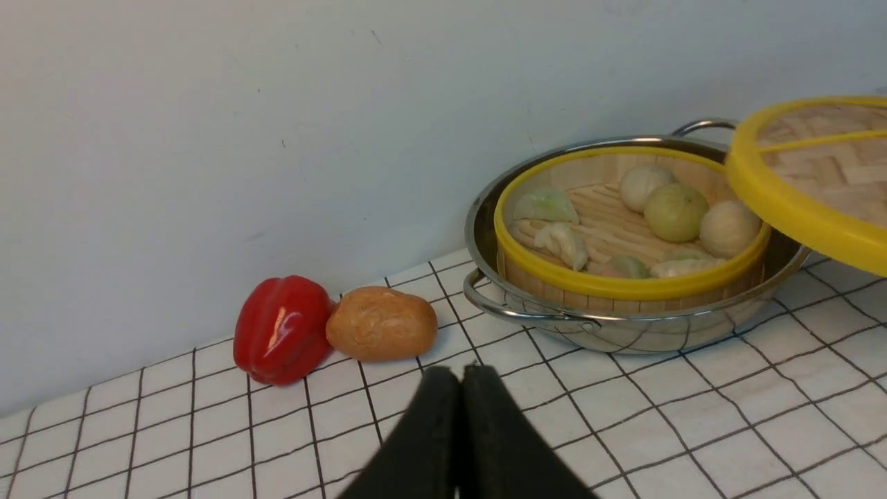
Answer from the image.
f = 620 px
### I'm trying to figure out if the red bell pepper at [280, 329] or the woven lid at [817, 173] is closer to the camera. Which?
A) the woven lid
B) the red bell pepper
A)

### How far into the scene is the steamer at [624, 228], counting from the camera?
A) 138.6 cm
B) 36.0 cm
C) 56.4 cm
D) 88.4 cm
C)

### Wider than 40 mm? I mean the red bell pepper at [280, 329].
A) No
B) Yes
B)

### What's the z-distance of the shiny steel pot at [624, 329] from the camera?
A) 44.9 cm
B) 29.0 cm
A)

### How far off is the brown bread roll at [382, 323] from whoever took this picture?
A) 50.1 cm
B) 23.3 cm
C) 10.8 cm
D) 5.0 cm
A)

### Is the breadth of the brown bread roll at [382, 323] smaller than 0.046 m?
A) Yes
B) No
B)

